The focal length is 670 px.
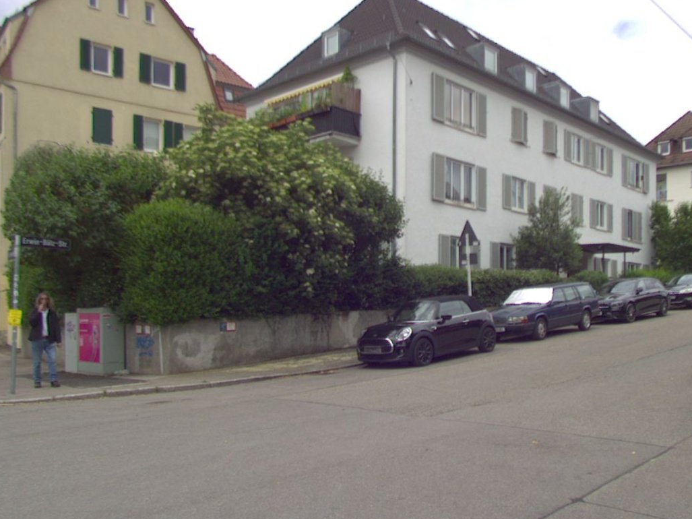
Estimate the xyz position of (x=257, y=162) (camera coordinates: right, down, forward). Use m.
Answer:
(-2.01, -2.15, 15.91)

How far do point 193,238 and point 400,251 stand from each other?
33.8 feet

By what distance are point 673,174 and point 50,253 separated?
5318 cm

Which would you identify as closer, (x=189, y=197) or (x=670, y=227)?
(x=189, y=197)

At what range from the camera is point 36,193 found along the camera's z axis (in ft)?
51.4

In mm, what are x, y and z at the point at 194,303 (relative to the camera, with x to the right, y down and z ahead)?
(-3226, 941, 14715)

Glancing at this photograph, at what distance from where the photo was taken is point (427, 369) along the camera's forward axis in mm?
12864

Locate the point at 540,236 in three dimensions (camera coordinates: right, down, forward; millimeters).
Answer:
(7800, -878, 26467)

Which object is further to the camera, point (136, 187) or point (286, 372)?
point (136, 187)

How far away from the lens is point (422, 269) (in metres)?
20.2

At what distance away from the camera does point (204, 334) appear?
15.0m

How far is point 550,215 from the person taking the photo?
2726 centimetres

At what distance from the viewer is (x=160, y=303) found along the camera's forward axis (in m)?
14.4

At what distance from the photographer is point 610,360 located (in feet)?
40.5

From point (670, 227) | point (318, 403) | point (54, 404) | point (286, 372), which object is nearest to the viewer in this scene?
point (318, 403)

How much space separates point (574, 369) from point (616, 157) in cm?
2783

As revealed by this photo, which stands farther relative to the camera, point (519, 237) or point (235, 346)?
point (519, 237)

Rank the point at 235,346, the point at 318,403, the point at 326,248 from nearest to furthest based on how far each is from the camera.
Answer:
1. the point at 318,403
2. the point at 235,346
3. the point at 326,248

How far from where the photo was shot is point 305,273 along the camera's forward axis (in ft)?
53.6

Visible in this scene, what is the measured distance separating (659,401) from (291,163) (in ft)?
34.7

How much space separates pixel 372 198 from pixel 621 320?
8942 mm

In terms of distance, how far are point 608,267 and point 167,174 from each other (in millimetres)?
26547

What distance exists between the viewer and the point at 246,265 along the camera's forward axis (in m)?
15.4
